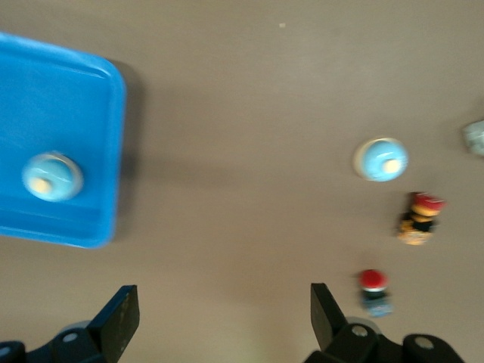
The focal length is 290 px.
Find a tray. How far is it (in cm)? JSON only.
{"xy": [83, 98], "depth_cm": 38.1}
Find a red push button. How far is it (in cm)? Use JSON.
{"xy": [374, 292], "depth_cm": 48.3}
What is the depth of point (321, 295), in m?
0.133
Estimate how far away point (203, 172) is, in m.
0.425
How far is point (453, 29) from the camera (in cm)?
37.8
